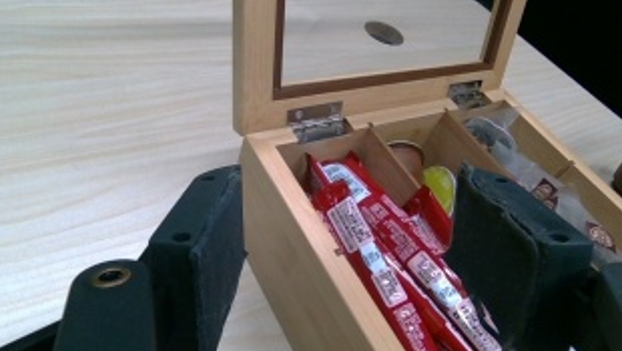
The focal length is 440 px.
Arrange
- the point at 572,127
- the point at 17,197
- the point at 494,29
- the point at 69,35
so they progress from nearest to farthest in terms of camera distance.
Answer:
1. the point at 17,197
2. the point at 494,29
3. the point at 69,35
4. the point at 572,127

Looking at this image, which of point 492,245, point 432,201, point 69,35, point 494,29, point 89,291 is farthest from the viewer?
point 69,35

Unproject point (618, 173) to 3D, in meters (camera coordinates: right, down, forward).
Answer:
(0.303, -0.002, 0.423)

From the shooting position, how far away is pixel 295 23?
0.755 feet

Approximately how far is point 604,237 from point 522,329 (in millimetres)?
254

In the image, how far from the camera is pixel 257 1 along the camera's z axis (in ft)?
0.660

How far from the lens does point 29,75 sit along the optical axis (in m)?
0.312

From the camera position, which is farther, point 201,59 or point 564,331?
point 201,59

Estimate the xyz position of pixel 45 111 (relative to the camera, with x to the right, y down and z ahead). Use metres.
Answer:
(-0.180, -0.044, 0.295)

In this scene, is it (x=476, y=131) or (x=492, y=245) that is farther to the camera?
(x=476, y=131)

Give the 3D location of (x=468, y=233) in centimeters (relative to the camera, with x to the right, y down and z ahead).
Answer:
(3.4, 1.3, 9.5)

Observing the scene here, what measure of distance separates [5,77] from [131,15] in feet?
0.423

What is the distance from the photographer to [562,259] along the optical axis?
7.1 centimetres

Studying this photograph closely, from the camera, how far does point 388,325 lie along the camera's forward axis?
178mm

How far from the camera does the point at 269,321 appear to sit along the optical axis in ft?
0.799

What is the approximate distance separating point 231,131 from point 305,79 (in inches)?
4.18

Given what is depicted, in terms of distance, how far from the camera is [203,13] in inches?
16.98

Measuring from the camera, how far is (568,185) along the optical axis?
30.2cm

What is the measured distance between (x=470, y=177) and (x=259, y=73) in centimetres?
14.6

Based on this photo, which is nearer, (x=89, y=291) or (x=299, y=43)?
(x=89, y=291)

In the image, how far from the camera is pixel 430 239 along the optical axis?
0.717 feet

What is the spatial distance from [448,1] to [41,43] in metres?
0.305

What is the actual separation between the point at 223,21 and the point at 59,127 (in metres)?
0.204
